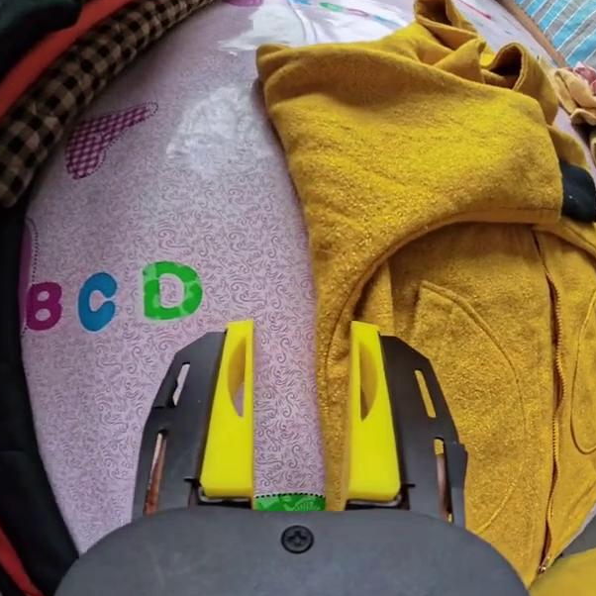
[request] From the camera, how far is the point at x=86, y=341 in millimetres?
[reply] about 178 mm
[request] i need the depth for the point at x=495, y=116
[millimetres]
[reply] about 223 mm
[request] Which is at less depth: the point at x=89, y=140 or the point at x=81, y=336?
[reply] the point at x=81, y=336
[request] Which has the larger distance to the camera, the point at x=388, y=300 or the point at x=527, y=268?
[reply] the point at x=527, y=268
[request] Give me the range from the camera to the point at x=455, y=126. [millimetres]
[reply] about 223 mm
